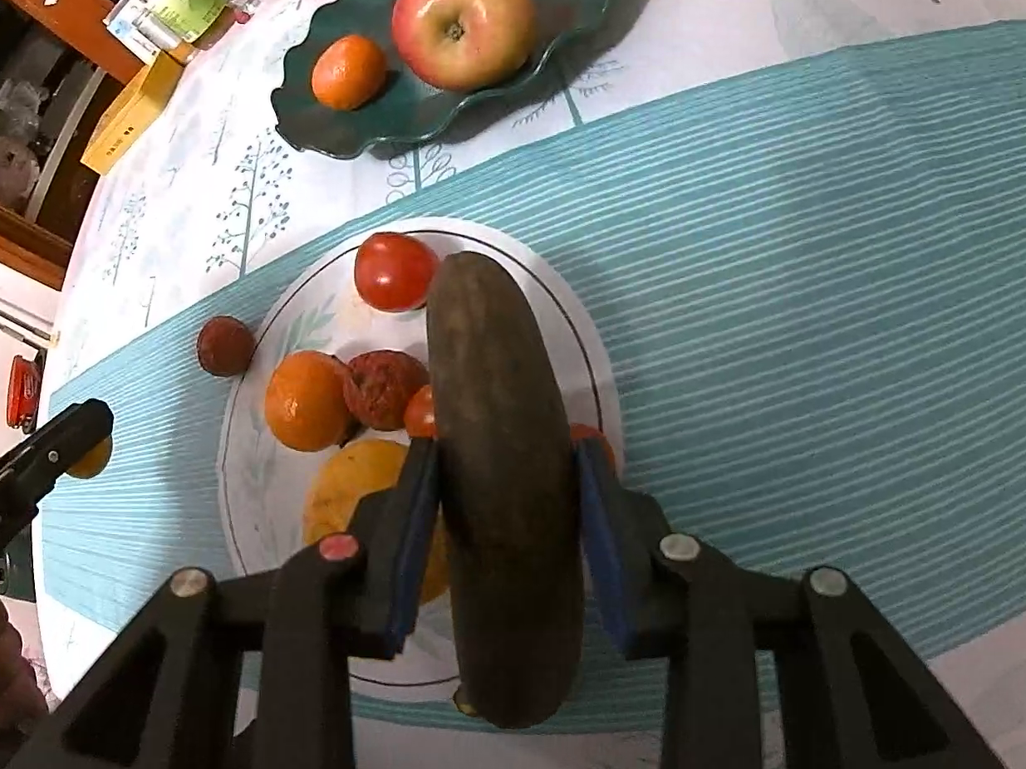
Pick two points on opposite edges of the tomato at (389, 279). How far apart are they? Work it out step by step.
Physical size ≈ 3.1 cm
Edges: (379, 309), (406, 235)
Size in pixels = √((406 - 379)² + (309 - 235)²) = 79 px
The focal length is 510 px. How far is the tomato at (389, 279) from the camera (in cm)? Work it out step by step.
Depth = focal length · physical size / size in pixels = 510 · 3.1 / 79 = 20.0 cm
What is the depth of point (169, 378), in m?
0.281
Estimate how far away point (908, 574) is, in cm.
10.2
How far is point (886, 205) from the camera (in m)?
0.141
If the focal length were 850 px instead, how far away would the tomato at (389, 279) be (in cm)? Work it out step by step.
Depth = focal length · physical size / size in pixels = 850 · 3.1 / 79 = 33.4 cm
